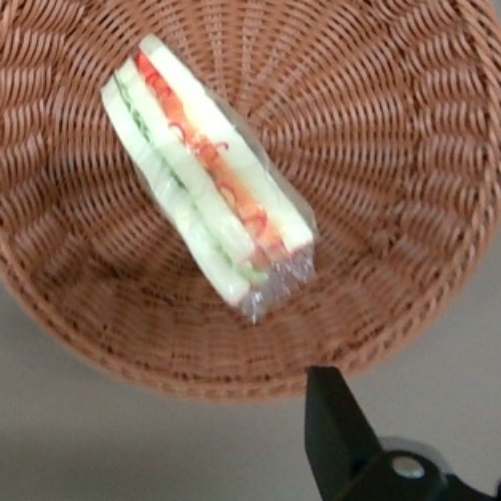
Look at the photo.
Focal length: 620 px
**Which object, the sandwich at pixel (209,176) or the basket at pixel (42,24), has the smaller real-world dimensions?**
the sandwich

**Horizontal position check: is the sandwich at pixel (209,176) right or left of the basket at pixel (42,24) in the image?**
right

**The basket at pixel (42,24) stays where it is. Does the sandwich at pixel (209,176) need to move up or down in the image to get there?**
up

